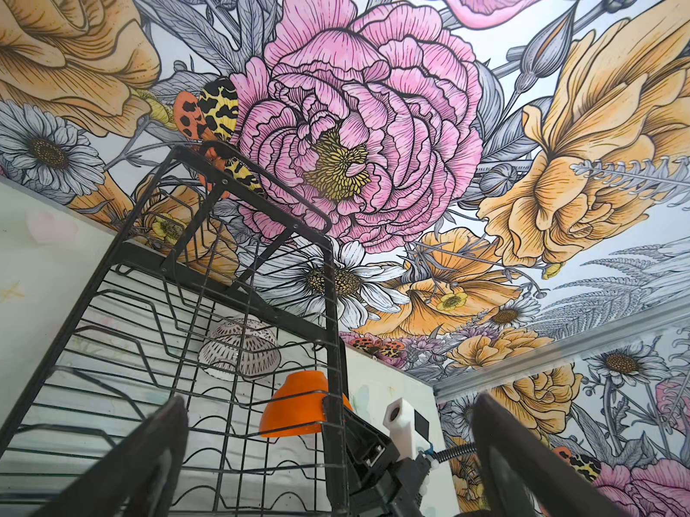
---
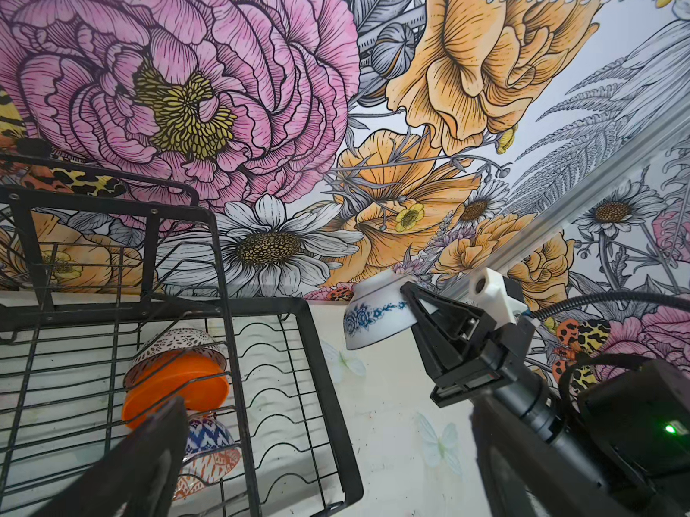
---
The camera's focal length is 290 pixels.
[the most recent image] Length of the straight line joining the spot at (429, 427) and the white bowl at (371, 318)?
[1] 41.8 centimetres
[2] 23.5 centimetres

1

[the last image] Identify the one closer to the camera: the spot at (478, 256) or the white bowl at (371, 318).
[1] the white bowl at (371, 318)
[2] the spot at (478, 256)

1

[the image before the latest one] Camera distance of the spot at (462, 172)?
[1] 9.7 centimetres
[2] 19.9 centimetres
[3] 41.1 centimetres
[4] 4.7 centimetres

3

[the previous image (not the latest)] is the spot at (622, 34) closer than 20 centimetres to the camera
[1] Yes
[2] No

2

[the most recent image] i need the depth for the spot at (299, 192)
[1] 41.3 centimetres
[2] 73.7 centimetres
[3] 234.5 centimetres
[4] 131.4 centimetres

1

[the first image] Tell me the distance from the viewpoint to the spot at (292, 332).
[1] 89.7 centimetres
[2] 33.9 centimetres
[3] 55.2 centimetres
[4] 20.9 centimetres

3

